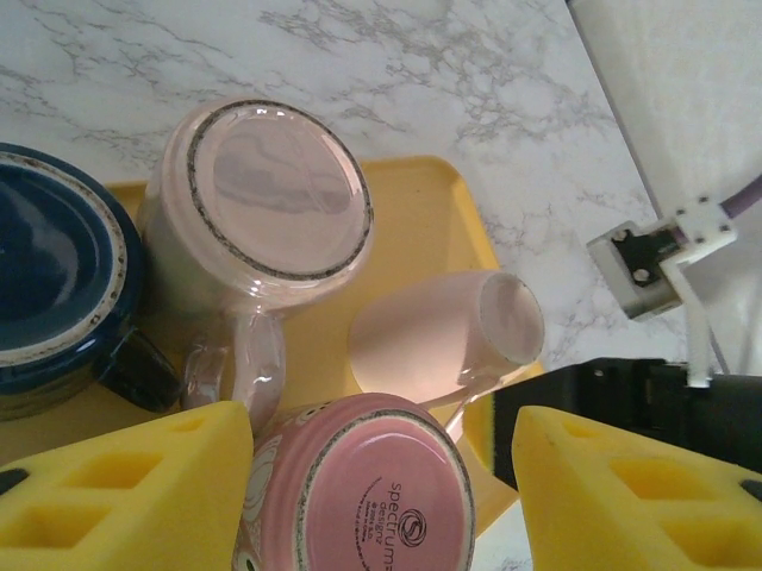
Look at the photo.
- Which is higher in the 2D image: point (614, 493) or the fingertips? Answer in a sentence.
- In the 2D image, the fingertips appear higher than point (614, 493).
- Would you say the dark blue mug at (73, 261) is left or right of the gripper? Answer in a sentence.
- To bring the tool in line with the dark blue mug at (73, 261), nudge it left.
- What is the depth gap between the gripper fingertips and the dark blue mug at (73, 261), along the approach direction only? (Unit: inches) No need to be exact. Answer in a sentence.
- The along-axis distance from the fingertips to the dark blue mug at (73, 261) works out to 3 inches.
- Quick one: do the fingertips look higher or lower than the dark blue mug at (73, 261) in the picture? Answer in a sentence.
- The fingertips are lower in the picture.
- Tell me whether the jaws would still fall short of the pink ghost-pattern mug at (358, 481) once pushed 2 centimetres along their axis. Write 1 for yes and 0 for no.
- 1
